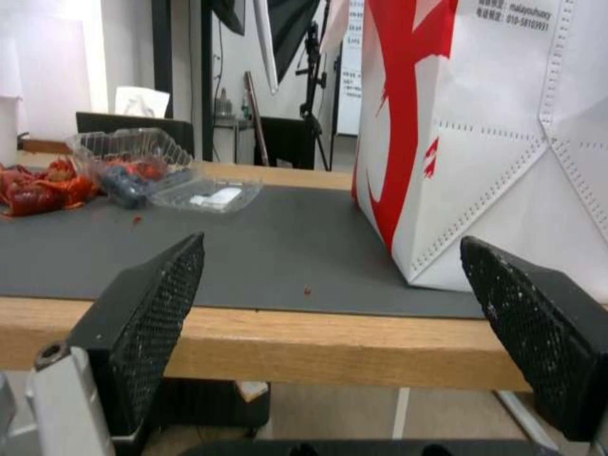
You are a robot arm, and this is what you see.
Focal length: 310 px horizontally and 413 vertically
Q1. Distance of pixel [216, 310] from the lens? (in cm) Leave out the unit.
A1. 20.4

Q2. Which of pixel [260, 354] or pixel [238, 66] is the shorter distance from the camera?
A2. pixel [260, 354]

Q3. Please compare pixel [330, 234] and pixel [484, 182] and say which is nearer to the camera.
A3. pixel [484, 182]

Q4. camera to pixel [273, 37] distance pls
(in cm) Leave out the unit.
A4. 125.3

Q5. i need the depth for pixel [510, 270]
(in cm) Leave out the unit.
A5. 9.2

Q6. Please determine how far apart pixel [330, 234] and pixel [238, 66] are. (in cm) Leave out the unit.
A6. 255.5

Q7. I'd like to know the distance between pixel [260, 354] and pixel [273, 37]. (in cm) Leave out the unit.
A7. 125.3

